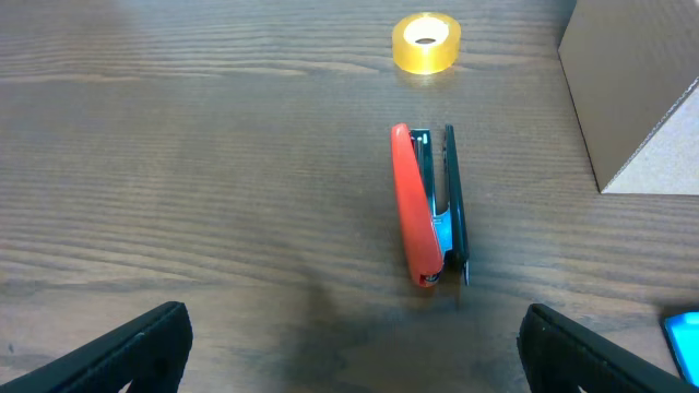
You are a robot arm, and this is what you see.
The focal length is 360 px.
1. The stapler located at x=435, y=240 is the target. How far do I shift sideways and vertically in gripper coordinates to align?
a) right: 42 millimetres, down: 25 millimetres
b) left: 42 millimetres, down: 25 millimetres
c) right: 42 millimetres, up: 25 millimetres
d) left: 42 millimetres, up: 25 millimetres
a
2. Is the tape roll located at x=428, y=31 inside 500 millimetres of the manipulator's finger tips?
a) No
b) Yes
b
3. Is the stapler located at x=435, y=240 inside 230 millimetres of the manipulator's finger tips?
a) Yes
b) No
a
